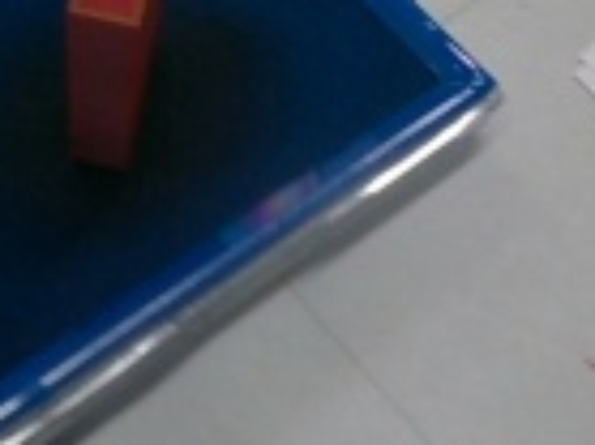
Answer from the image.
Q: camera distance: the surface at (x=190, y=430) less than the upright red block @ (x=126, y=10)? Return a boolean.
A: false
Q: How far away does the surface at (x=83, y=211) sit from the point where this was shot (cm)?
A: 16.6
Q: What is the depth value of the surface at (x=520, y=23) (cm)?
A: 22.6
